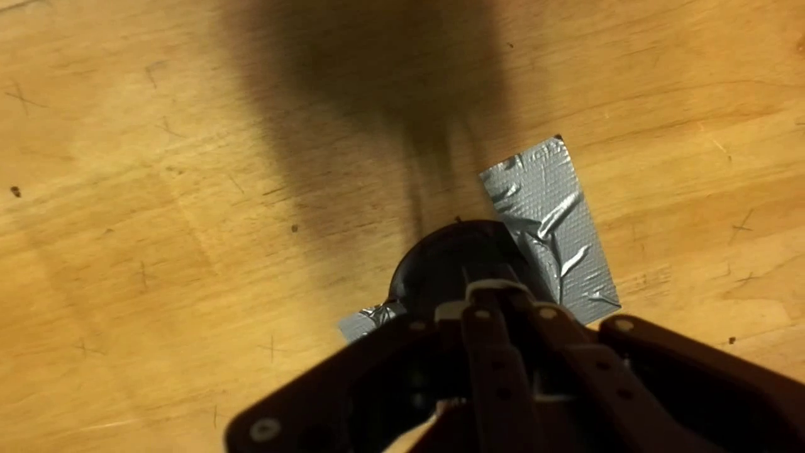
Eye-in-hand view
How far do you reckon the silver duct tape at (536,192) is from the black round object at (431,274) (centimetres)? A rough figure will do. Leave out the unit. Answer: 8
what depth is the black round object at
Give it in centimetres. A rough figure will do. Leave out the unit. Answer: 25
